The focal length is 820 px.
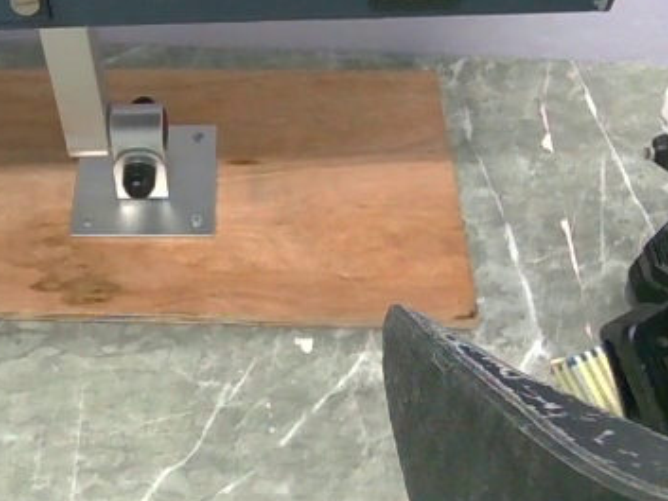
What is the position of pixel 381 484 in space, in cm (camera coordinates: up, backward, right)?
(-13.5, -48.6, 2.5)

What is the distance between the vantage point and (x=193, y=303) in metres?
0.525

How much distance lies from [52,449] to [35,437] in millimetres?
13

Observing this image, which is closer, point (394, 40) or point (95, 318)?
point (95, 318)

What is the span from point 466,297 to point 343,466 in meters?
0.137

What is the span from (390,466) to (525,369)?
10.9 cm

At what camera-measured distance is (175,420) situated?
0.492 meters

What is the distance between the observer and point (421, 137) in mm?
622

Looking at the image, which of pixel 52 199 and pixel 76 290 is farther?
pixel 52 199

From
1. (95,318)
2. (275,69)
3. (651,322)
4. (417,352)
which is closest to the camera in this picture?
(417,352)

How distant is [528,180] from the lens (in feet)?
2.047

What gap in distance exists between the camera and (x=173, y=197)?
56.4cm

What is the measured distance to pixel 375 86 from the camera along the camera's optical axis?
25.49 inches

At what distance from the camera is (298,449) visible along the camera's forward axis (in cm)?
49.2

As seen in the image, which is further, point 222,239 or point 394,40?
point 394,40

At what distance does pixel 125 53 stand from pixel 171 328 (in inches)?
10.35

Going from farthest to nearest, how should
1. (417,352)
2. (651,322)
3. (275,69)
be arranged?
(275,69) → (651,322) → (417,352)

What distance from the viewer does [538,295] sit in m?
0.569

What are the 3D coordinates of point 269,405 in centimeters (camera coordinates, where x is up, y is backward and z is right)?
(-9.5, -50.5, -4.1)

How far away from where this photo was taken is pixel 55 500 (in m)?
0.456

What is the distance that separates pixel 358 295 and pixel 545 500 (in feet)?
1.487

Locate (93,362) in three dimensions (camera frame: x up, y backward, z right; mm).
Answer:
(-72, -506, -153)

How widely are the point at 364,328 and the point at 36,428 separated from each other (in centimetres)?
21.6
